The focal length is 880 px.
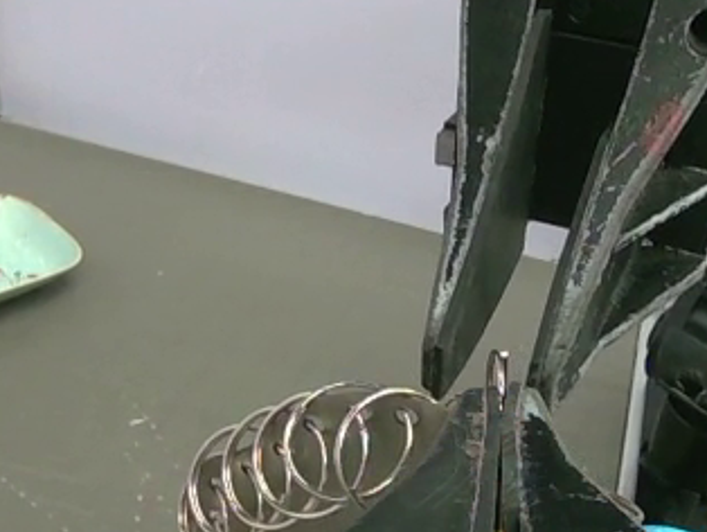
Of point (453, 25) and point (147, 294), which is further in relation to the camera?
point (453, 25)

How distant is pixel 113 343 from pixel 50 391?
0.060m

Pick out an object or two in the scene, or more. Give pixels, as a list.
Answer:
- keyring (300, 460)

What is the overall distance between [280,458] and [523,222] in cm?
38.8

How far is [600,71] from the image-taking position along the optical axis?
0.197m

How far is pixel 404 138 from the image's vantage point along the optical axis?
0.851 meters

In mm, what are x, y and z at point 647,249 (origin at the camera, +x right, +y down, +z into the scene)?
(69, -4, 200)

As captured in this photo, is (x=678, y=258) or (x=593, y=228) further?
(x=678, y=258)

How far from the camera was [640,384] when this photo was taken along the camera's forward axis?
0.656 meters

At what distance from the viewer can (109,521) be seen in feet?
1.718

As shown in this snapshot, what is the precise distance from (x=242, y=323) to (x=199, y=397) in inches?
3.44

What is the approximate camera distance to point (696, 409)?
0.497m

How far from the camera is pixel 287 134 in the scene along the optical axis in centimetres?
89.8

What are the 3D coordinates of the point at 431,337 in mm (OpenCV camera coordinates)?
(15, 13, 163)

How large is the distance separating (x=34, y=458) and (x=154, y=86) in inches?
18.61

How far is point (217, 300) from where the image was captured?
710 mm

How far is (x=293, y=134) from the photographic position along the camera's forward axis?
2.937 ft
